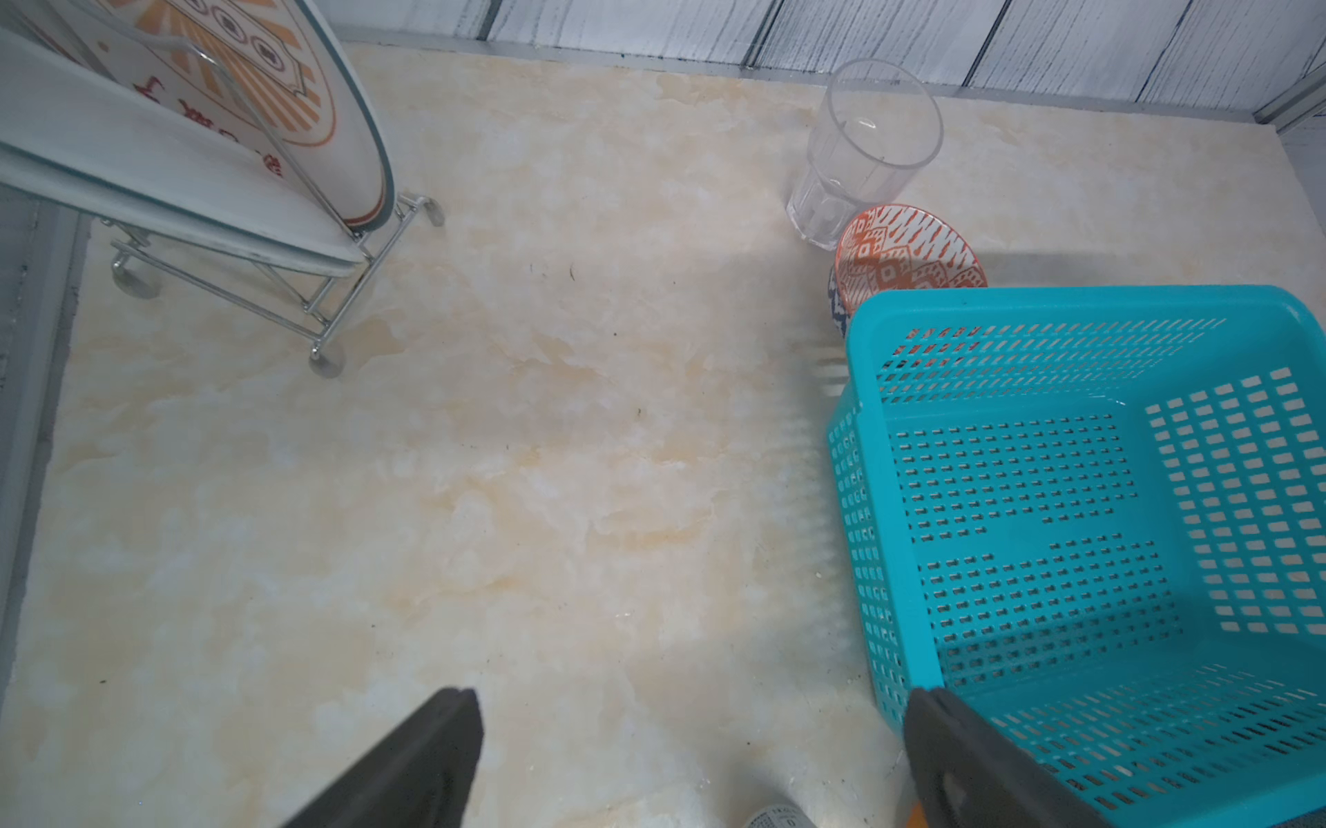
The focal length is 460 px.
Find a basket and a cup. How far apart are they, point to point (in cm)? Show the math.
Basket: pixel (1079, 446), depth ≈ 36.8 cm
Cup: pixel (863, 182), depth ≈ 30.6 cm
Difference across the image ≈ 25.6 cm
Depth difference = 36.8 − 30.6 = 6.2 cm
Distance = √(difference across the image² + depth difference²) = √(25.6² + 6.2²) = 26.3 cm
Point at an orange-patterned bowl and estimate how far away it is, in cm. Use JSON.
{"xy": [900, 248], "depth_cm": 33.5}
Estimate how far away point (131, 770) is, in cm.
21.9
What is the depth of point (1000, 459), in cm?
35.2
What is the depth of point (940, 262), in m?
0.331
